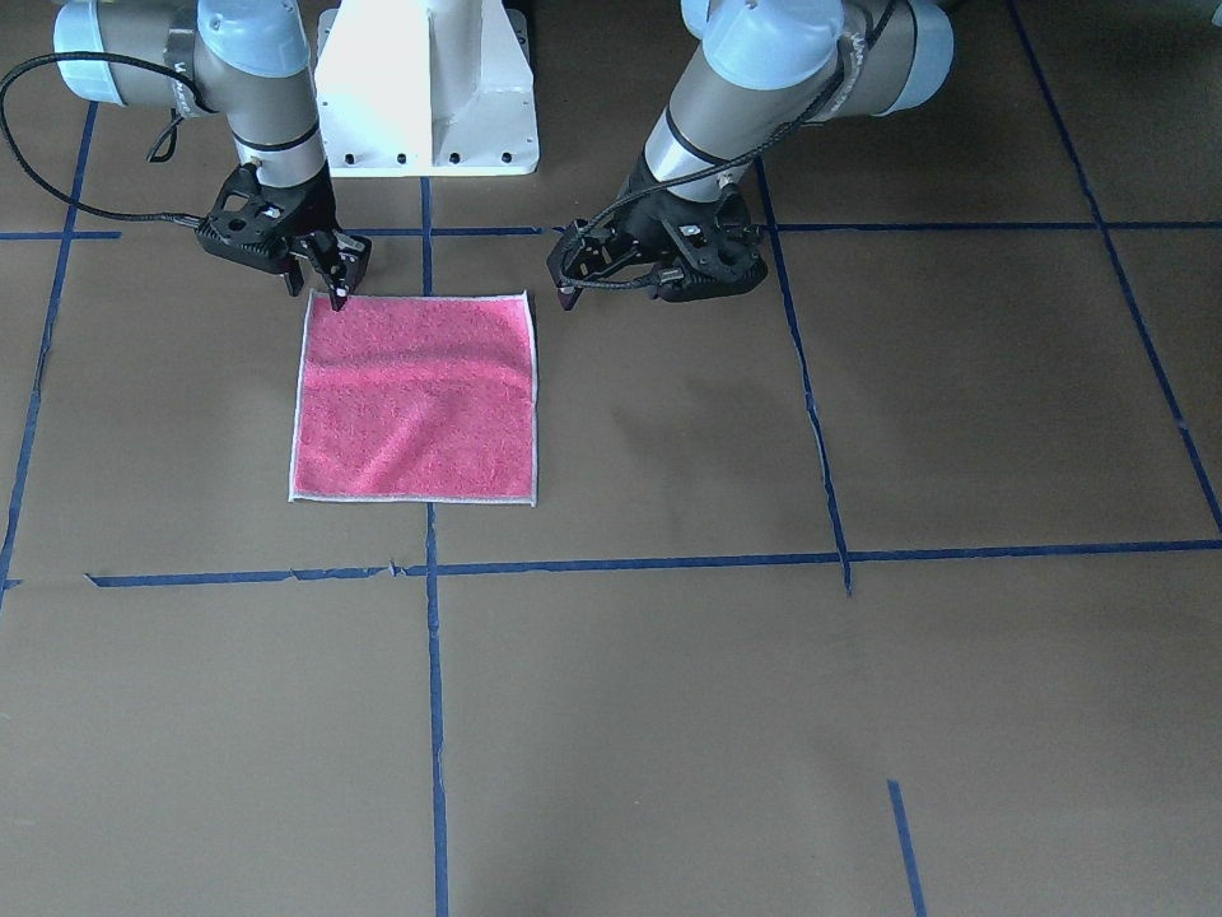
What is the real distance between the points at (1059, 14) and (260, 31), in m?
1.133
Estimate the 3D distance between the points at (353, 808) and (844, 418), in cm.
62.1
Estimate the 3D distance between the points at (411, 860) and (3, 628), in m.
0.424
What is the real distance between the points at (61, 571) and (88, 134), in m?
0.533
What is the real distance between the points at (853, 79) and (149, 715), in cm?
74.6
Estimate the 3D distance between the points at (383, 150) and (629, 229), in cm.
44.2
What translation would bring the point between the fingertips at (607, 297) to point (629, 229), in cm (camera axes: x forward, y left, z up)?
-12.2, -0.1, 3.0
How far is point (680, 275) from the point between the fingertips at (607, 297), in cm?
18.2
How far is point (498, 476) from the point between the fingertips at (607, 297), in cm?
20.5
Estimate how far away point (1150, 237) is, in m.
1.048
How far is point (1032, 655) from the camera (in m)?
0.828
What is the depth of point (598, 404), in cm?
91.8
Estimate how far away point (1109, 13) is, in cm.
120.0
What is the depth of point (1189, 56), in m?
1.184
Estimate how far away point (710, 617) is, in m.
0.830
